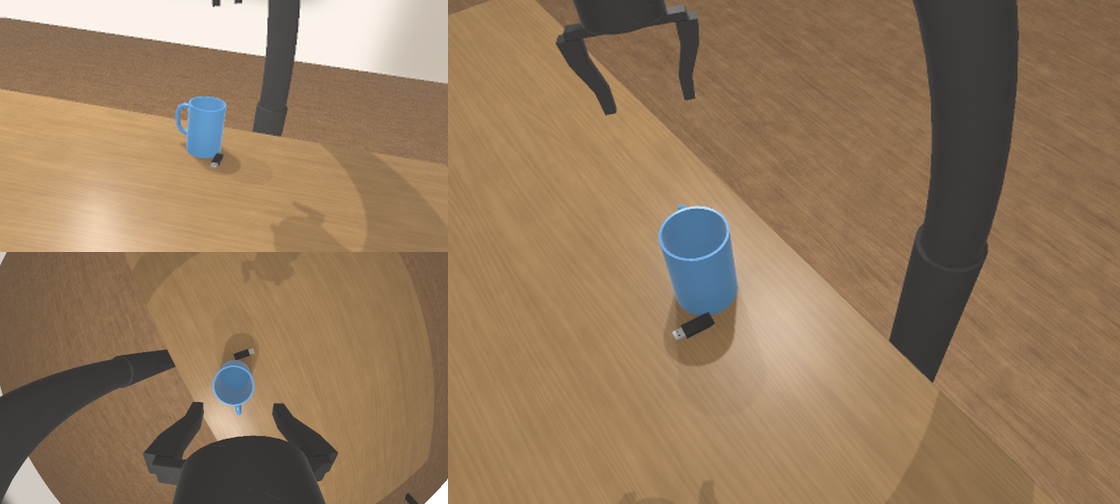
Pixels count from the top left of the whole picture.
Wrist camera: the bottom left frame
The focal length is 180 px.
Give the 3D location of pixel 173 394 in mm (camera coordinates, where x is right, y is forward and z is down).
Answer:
(-372, 1323, 124)

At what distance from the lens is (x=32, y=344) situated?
1.389 meters

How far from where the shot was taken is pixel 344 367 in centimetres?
41.2

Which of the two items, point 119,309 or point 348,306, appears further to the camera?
point 119,309

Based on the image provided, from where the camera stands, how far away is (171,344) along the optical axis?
438 mm

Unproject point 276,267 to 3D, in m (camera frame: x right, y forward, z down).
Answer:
(0.130, 0.380, -0.271)

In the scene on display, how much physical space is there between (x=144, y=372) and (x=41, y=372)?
220.6 cm

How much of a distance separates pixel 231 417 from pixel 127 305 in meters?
1.276

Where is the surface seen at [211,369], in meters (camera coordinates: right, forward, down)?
(-0.031, 0.442, -0.021)

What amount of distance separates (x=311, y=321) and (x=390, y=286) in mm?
342

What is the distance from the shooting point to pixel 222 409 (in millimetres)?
459

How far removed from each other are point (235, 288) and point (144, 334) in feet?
3.474

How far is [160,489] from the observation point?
1541 millimetres

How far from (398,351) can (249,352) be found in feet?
1.596

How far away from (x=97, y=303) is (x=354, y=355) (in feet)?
5.827

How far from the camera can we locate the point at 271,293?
1.296 feet

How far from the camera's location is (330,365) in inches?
16.34

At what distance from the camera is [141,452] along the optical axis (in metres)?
1.464

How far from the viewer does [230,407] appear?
1.498ft
